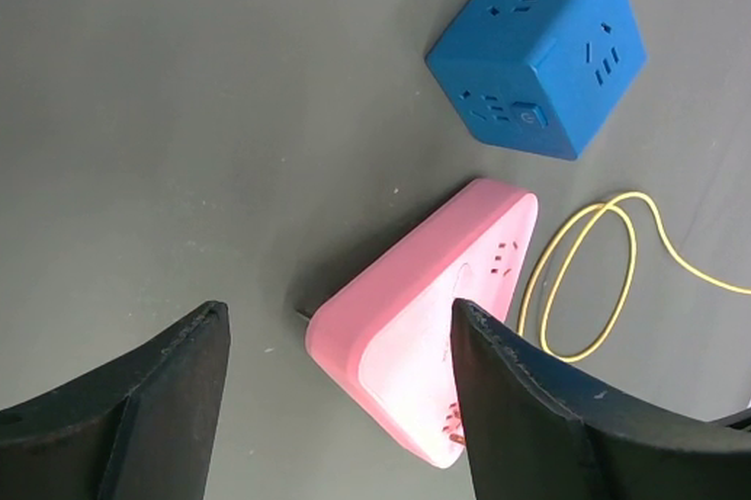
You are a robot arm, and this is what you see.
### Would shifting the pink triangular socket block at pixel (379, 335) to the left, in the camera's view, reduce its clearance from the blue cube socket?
No.

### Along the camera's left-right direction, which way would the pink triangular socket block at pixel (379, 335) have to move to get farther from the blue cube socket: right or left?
Left.

